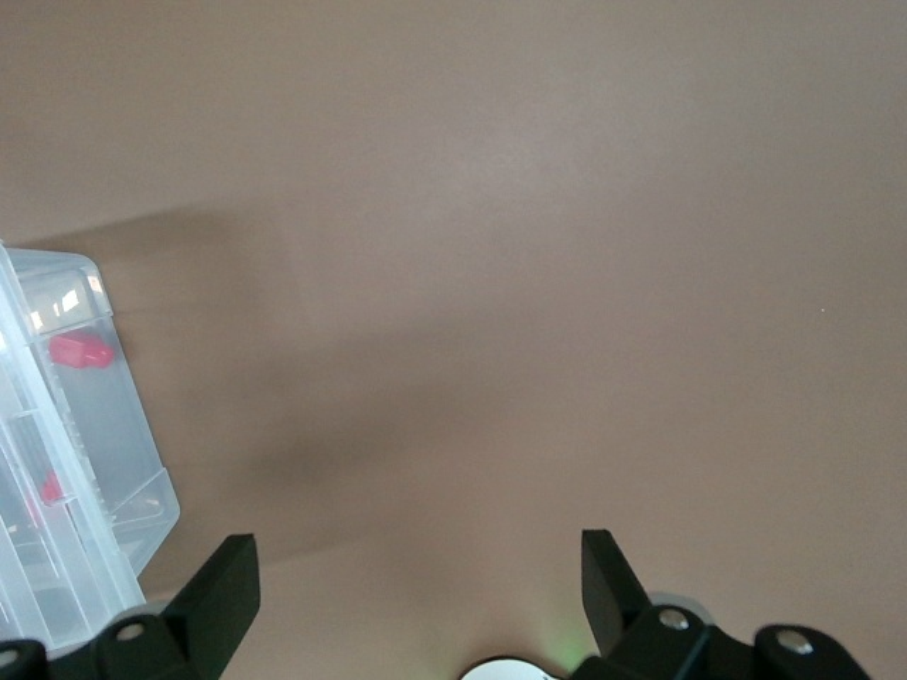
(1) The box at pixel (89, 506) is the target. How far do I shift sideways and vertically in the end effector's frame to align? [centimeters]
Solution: The gripper should go 30.9 centimeters left and 12.0 centimeters down.
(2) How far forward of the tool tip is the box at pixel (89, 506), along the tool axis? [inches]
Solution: 12.0 inches in the pointing direction.
